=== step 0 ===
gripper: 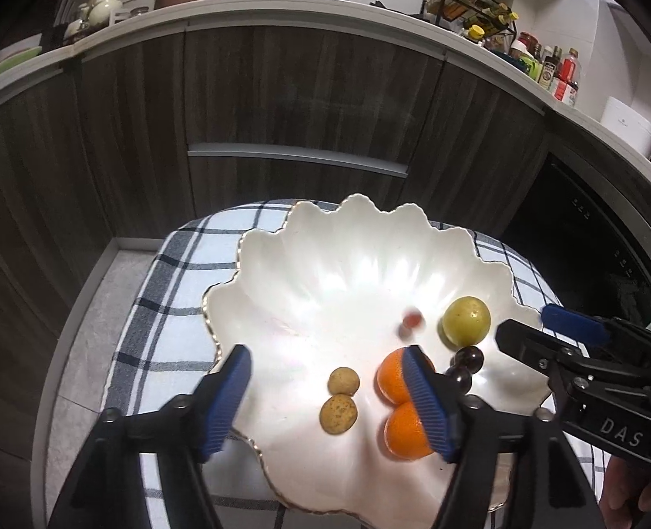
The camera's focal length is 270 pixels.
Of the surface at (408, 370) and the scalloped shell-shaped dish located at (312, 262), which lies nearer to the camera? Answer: surface at (408, 370)
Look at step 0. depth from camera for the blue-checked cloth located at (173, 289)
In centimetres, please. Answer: 22.3
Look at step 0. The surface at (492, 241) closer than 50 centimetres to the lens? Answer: yes
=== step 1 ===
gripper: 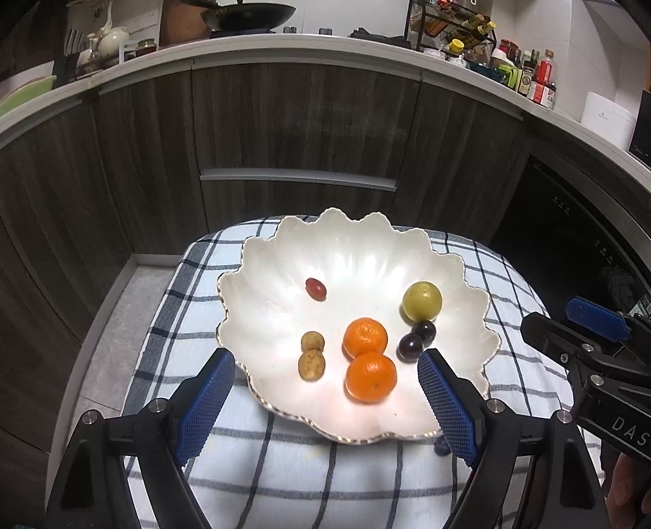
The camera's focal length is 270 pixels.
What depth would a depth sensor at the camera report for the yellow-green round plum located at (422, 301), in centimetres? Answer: 27.6
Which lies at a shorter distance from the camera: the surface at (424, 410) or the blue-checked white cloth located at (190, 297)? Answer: surface at (424, 410)
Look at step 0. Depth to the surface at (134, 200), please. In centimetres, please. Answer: 67.3
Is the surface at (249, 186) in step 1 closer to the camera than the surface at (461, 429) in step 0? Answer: no
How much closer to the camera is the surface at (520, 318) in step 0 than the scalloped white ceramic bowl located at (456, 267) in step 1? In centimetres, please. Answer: 9.7
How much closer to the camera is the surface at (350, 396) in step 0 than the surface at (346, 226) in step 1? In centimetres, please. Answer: 17.8
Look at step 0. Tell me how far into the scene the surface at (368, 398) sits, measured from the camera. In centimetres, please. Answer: 18.5
